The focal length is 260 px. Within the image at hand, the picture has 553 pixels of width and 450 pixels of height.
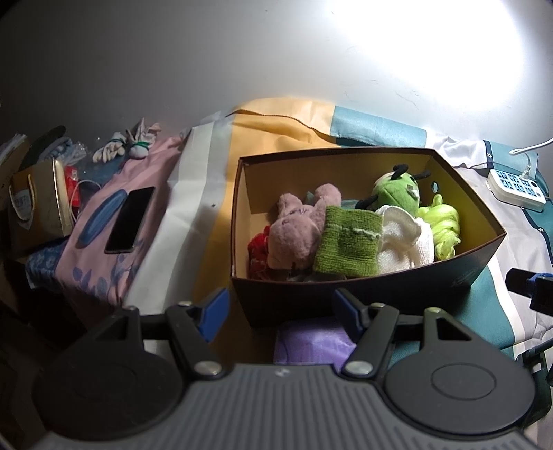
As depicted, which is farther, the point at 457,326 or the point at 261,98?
the point at 261,98

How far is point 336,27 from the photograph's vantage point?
41.8 cm

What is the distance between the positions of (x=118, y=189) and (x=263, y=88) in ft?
1.357

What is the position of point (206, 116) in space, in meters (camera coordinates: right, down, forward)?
(-0.206, -0.297, 0.604)

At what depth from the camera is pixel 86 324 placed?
417 millimetres

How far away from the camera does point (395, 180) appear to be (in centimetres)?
30.9

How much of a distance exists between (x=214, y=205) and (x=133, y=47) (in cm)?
52.1

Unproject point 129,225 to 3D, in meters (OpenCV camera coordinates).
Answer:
(-0.304, -0.008, 0.436)

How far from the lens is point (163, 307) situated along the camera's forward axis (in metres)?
0.323

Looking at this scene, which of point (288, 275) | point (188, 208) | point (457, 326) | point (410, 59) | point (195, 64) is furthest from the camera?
point (195, 64)

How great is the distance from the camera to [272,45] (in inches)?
18.32

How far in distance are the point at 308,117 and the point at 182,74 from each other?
34.1 cm

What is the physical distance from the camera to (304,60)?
1.586 ft

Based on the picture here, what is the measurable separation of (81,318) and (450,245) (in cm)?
71.0

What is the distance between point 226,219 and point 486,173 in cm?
60.2

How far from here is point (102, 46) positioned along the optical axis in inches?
17.39

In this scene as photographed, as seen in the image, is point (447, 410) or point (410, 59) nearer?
point (447, 410)

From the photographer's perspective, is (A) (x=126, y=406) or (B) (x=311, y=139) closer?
(A) (x=126, y=406)

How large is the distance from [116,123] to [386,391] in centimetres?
87.9

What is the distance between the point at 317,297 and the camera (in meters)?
0.218

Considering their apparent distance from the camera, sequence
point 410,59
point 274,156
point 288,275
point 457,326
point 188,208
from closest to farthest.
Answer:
point 457,326 → point 288,275 → point 274,156 → point 188,208 → point 410,59

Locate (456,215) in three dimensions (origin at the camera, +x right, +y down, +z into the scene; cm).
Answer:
(24.7, -2.2, 31.3)

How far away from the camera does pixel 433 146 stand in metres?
0.528
